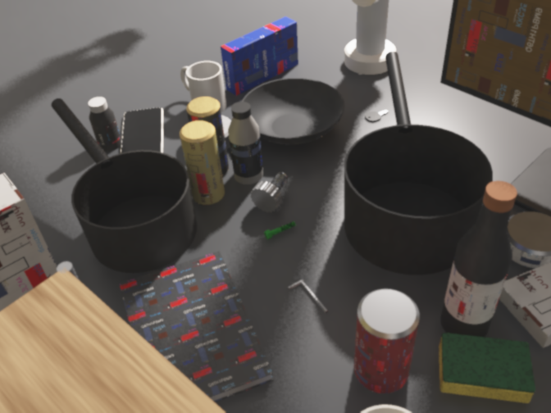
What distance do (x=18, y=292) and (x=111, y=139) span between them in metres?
0.356

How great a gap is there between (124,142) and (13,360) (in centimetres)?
74.0

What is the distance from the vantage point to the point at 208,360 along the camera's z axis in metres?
0.728

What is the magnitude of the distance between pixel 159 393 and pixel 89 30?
4.121 feet

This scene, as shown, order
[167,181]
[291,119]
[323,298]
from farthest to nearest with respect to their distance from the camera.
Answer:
1. [291,119]
2. [167,181]
3. [323,298]

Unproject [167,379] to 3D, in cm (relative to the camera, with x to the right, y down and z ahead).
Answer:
(-6.5, 10.5, 35.8)

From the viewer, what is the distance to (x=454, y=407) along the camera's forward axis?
68.4cm

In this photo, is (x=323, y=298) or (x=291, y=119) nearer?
(x=323, y=298)

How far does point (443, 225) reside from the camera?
75.7 cm

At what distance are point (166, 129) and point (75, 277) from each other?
721 mm

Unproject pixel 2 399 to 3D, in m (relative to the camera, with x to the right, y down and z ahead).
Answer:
(-0.165, 0.117, 0.355)

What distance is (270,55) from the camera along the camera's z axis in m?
1.184

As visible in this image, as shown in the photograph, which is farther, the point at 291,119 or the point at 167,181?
the point at 291,119

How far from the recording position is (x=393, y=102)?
92.7 cm

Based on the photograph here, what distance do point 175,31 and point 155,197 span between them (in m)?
0.584

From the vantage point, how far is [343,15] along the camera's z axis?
1399 mm

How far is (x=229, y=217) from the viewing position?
0.931 m

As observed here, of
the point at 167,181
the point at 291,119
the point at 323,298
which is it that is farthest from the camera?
the point at 291,119

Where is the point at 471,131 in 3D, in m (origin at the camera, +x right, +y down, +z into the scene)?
(0.348, -0.133, 1.053)

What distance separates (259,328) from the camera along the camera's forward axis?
0.778m

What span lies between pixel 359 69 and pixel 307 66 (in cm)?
11.3

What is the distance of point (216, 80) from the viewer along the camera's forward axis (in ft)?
3.579
